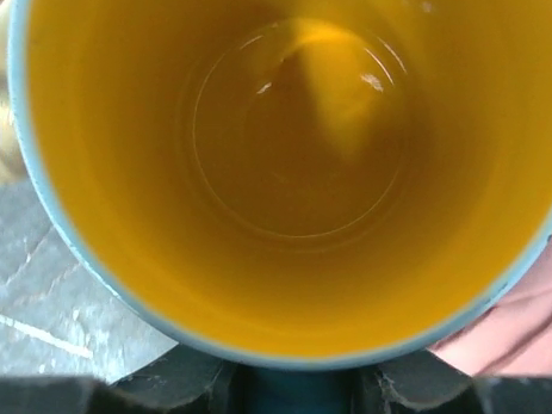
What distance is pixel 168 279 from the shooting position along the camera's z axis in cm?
9.0

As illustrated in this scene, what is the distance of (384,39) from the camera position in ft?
0.446

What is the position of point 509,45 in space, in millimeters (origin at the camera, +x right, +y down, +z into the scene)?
(42, -29, 92)

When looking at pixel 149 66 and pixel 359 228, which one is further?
pixel 359 228

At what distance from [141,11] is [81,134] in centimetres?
2.9

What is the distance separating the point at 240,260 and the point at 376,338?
0.161 ft

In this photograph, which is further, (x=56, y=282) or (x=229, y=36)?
(x=56, y=282)

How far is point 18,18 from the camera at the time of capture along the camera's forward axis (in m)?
0.072

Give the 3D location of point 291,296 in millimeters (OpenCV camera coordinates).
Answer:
(3, 19, 107)

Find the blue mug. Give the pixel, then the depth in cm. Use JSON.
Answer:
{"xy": [303, 142], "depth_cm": 15.2}

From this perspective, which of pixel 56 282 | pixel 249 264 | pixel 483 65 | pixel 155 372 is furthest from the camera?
pixel 56 282

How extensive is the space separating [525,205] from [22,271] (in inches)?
10.51

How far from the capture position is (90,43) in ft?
0.289

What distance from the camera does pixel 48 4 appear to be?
0.075m

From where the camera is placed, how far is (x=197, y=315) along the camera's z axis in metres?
0.084

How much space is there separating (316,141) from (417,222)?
0.147ft

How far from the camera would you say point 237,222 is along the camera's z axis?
0.148m

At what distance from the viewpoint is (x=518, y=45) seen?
89mm
